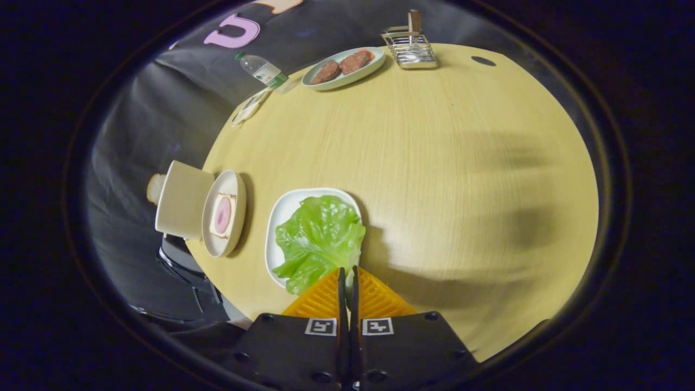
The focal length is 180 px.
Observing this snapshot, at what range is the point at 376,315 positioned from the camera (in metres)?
0.080

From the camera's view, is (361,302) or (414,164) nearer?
(361,302)

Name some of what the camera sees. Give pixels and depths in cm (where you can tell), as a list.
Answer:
- pale toaster (182, 201)
- bread (222, 215): 31.0 cm
- leafy greens (317, 239): 17.3 cm
- round wooden table (445, 179): 16.6 cm
- plate (239, 190): 27.7 cm
- white tray (279, 214): 23.8 cm

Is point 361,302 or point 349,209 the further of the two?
point 349,209

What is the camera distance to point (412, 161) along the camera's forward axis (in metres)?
0.187

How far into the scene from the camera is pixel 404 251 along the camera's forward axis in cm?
16.3

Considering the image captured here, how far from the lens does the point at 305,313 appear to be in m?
0.080

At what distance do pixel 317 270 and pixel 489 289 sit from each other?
7.05 inches

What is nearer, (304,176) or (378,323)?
(378,323)

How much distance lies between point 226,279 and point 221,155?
1.565 feet

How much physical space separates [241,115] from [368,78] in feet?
1.603

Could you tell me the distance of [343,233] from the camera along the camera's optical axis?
6.58 inches

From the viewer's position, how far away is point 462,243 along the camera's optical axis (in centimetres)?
14.1

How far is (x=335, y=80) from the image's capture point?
257 millimetres

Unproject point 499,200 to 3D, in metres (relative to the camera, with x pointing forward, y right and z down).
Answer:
(0.134, 0.148, -0.002)

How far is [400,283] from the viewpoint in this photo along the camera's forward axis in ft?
0.510

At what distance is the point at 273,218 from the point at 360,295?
0.597 ft

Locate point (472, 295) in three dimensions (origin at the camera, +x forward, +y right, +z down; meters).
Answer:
(0.119, 0.117, 0.103)
